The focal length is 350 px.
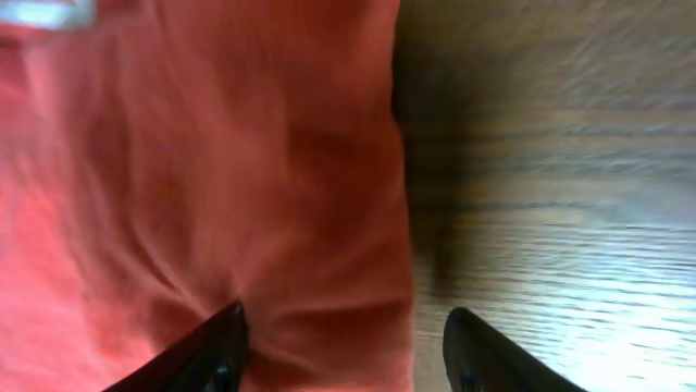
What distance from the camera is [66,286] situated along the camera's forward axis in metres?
0.143

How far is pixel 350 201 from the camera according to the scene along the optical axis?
9.8 cm

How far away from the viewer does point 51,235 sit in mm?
137

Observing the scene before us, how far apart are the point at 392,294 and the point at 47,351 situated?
0.164 m

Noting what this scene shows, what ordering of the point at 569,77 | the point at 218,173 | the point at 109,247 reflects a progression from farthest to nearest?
the point at 109,247, the point at 218,173, the point at 569,77

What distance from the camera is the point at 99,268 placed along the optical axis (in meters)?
0.134

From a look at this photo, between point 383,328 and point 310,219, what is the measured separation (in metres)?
0.039

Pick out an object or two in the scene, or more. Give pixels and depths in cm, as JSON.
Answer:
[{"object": "orange-red short-sleeved T-shirt", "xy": [216, 164], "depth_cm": 10.8}]

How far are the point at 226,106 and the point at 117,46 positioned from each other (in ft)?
0.138

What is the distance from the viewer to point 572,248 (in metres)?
0.091

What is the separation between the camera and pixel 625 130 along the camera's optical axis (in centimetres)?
8.2

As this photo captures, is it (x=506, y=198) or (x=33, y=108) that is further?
(x=33, y=108)

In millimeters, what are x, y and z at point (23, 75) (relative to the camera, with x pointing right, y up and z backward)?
(-110, 41, -120)

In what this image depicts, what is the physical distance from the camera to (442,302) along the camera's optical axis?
0.349 feet

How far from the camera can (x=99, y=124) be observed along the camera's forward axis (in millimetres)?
117

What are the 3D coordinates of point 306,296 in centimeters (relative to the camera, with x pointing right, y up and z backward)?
(-1.1, -2.9, -10.1)

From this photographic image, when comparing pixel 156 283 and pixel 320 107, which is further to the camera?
pixel 156 283

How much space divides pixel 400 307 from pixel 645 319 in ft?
0.205
